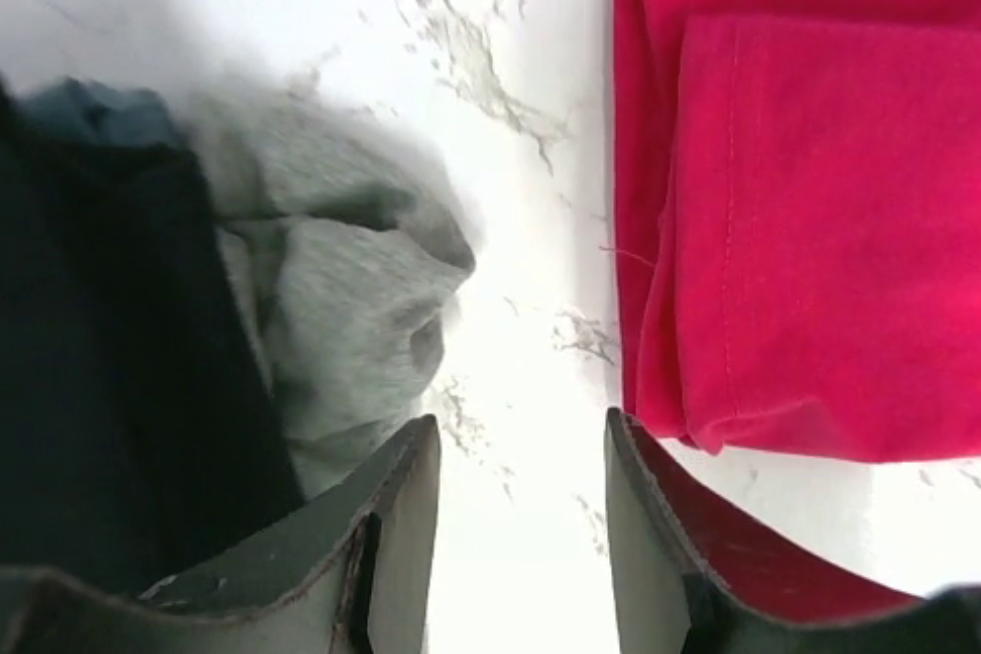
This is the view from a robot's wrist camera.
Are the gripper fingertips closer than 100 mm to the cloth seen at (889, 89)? no
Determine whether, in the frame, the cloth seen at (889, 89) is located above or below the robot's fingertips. above
